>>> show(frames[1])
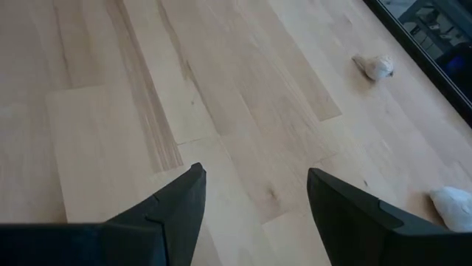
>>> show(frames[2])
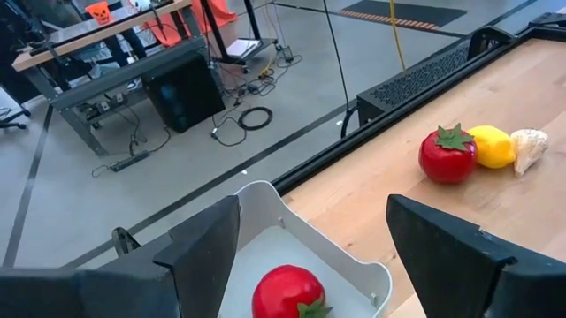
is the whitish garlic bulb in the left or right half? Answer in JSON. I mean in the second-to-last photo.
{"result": "right"}
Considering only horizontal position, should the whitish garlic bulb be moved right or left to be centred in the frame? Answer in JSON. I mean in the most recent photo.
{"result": "left"}
